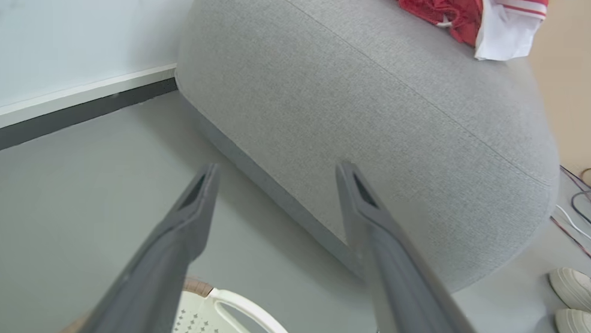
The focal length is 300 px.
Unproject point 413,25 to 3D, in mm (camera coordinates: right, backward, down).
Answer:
(152, -373, -182)

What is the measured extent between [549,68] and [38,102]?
144.5cm

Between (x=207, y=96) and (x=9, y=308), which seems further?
(x=207, y=96)

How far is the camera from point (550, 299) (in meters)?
0.672

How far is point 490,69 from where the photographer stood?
15.08 inches

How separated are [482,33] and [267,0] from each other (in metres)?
0.271

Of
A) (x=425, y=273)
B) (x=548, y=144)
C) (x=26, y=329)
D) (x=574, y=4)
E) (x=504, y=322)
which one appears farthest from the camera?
(x=574, y=4)

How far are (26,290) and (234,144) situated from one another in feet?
0.969

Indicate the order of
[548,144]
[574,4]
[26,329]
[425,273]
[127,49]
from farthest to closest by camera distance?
[574,4], [127,49], [548,144], [26,329], [425,273]

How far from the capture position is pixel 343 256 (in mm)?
434

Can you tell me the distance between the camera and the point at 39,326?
28.4cm

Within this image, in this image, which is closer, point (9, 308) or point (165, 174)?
point (9, 308)

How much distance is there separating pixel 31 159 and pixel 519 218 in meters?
0.610

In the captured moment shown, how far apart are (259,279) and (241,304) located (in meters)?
0.181

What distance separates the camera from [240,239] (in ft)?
1.476

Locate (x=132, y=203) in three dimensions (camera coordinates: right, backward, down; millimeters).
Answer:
(-234, -408, 54)

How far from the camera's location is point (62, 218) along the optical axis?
0.354 metres

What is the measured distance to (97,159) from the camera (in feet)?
1.392

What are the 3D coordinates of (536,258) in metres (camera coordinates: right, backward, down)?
(0.578, -0.749, 0.220)

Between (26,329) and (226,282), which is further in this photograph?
(226,282)

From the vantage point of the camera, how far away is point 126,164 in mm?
441

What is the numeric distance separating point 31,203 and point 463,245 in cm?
51.9

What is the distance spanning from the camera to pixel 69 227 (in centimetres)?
35.3
